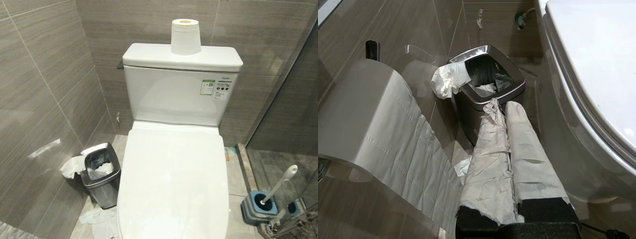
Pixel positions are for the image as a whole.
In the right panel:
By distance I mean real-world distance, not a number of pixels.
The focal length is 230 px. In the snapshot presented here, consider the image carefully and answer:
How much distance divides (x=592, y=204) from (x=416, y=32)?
0.673 m

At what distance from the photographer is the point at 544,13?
0.580 meters

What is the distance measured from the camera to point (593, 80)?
0.399 metres

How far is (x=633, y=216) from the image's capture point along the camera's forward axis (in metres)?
0.629

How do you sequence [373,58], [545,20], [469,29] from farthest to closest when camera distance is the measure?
[469,29], [545,20], [373,58]

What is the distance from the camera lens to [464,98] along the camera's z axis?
0.626m

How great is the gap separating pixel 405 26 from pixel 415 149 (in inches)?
10.85

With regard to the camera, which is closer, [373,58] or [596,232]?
[373,58]

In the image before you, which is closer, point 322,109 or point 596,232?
point 322,109

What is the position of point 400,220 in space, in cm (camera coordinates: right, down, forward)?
(-15.3, 20.2, 44.6)

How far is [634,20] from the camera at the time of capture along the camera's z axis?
0.484 metres

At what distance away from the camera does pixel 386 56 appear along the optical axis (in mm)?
370

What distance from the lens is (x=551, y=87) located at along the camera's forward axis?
544 millimetres

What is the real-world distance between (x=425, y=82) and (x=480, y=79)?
28.1 centimetres

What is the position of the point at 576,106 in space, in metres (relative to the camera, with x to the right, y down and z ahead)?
(0.184, -0.024, 0.413)

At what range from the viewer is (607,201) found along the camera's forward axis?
0.646 m

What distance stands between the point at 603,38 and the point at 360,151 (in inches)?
19.23
